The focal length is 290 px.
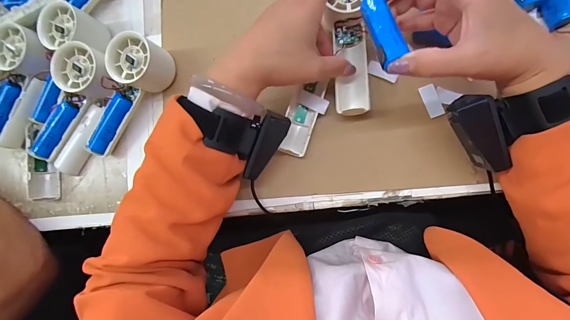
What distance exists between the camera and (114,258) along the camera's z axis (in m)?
0.25

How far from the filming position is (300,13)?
0.808 ft

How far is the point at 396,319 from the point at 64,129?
16.22 inches

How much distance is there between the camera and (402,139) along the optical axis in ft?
1.02

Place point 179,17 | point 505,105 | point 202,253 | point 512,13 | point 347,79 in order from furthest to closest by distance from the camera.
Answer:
point 179,17
point 347,79
point 202,253
point 505,105
point 512,13

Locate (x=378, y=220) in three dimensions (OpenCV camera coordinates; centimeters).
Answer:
(12.9, 8.4, 40.5)

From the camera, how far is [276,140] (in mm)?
291

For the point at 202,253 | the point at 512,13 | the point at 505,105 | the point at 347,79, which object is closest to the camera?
the point at 512,13

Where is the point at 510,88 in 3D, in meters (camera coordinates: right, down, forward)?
(0.183, -0.058, 0.237)

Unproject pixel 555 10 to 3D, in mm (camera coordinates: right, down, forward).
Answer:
(267, -148, 288)

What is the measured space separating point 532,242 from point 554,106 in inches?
5.28

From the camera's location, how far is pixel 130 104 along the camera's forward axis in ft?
1.15

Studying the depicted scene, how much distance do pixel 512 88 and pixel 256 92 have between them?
0.21m

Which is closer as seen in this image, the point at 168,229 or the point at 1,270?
the point at 168,229

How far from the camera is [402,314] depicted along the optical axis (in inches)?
8.82

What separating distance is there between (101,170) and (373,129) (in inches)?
13.30

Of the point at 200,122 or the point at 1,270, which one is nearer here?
the point at 200,122

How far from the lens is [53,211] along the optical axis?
1.229 feet

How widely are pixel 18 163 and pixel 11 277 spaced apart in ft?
0.52

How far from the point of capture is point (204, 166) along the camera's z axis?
0.25 meters

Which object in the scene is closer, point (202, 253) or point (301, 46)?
point (301, 46)

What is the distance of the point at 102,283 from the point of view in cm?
23.9

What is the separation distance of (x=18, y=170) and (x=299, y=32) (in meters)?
0.43
